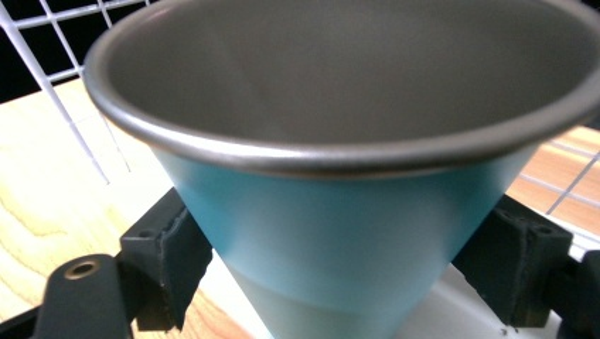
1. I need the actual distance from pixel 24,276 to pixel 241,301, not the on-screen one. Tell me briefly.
128 mm or so.
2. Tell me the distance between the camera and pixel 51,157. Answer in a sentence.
I'd estimate 255 mm.
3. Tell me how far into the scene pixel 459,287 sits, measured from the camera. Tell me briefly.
Roughly 163 mm.
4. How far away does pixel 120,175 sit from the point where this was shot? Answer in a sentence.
I'd estimate 238 mm.
